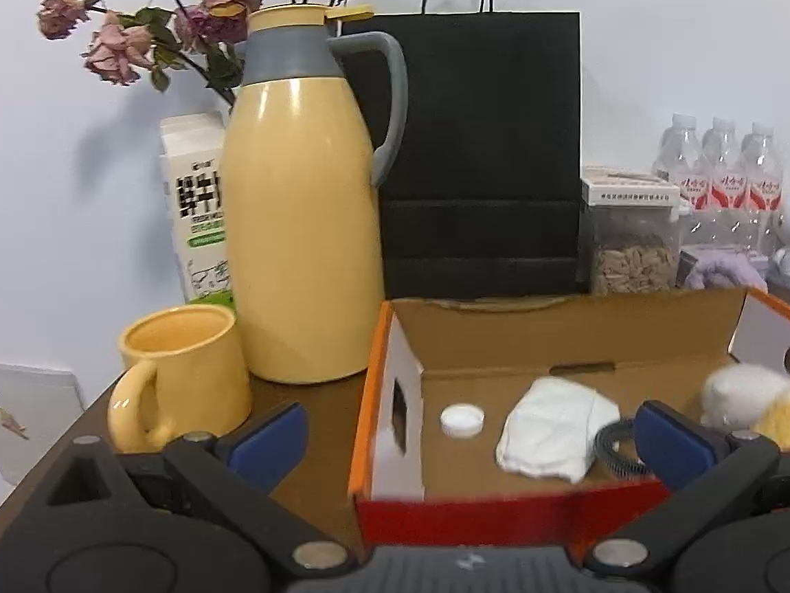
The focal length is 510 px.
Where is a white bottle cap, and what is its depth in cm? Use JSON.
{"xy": [461, 420], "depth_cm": 35.3}
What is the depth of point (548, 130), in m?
0.513
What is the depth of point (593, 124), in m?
0.628
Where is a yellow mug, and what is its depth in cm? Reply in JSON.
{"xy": [187, 379], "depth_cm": 31.1}
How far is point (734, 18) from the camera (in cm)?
58.3
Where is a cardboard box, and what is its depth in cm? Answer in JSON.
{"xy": [446, 348], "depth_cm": 42.2}
